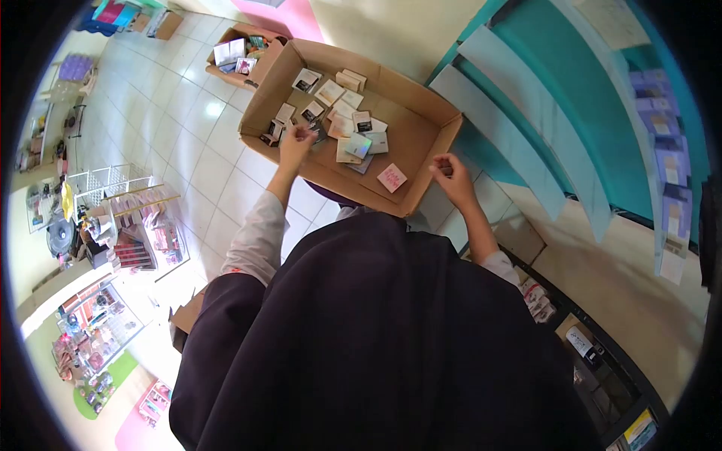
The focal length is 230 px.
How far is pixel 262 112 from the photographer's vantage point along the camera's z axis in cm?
61.2

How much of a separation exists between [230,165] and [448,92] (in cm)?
123.0

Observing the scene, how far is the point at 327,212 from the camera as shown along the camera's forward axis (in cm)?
127.7

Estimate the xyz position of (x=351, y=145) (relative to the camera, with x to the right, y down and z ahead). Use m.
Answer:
(-0.034, -0.274, 0.682)

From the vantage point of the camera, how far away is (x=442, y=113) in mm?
585

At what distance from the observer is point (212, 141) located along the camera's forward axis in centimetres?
114.5

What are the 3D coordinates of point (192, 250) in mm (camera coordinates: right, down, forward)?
(-1243, 124, 1352)

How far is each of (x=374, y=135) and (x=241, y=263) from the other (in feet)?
1.827

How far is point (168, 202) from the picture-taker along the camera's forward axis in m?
1.156

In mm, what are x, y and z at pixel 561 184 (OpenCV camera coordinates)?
(683, -169, 560)

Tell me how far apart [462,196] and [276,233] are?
33.9cm

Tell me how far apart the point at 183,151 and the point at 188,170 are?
0.151 m

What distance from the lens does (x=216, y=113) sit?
108.8 centimetres

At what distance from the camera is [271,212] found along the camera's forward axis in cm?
37.3

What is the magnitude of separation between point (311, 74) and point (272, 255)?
0.620 meters

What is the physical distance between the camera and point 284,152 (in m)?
0.425

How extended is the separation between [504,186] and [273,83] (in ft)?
4.302

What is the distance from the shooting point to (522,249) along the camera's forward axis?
130.4cm
